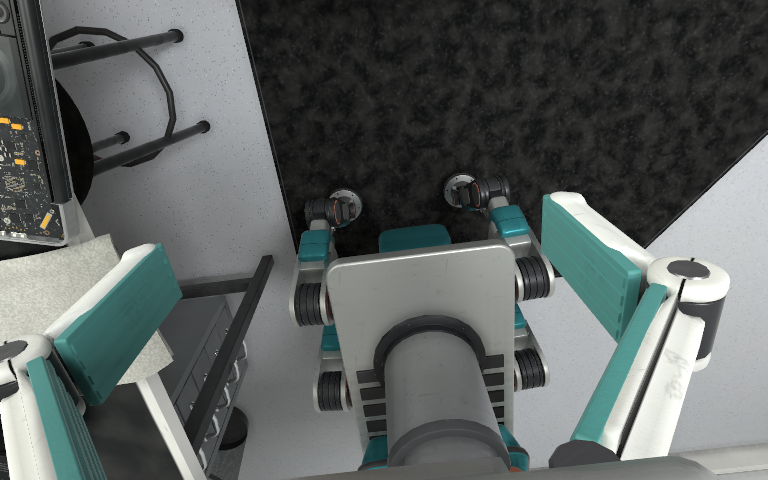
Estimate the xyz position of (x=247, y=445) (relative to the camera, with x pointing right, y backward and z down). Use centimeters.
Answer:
(-51.2, -165.2, 77.1)

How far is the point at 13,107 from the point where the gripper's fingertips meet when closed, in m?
0.374

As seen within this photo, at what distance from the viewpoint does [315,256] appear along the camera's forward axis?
0.843m

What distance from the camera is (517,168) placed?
1202 millimetres

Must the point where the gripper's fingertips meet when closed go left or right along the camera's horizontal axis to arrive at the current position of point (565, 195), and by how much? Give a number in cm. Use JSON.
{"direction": "right", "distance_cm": 7.6}

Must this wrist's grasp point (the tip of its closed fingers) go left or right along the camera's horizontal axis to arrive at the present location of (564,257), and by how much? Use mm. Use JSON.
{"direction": "right", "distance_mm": 73}

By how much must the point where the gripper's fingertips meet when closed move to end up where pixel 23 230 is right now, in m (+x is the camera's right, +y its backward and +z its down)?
(-0.332, -0.247, -0.011)

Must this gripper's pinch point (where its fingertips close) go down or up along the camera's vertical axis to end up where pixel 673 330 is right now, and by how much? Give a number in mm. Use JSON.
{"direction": "down", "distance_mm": 18}

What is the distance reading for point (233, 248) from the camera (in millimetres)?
1288

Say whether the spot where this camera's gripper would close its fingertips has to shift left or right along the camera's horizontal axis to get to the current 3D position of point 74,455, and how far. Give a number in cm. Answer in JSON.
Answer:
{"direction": "left", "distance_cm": 4.6}

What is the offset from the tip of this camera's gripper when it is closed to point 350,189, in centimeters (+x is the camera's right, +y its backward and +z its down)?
(-8.0, -103.0, -14.0)

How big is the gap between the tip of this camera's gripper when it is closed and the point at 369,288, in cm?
54.1

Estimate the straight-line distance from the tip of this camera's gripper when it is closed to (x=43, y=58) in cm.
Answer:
35.6

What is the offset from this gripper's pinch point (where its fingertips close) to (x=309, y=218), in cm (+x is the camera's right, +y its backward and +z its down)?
(-14.7, -76.0, -4.8)

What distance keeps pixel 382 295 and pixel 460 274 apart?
0.130 meters

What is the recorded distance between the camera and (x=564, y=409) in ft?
5.305

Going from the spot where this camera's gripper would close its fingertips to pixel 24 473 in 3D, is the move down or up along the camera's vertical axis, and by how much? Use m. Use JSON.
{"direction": "down", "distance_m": 0.044}

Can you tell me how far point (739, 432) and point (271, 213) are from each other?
6.336ft

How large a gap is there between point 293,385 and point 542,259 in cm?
105.6

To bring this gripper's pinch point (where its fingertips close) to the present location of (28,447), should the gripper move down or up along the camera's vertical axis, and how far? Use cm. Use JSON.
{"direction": "down", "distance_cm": 4.1}
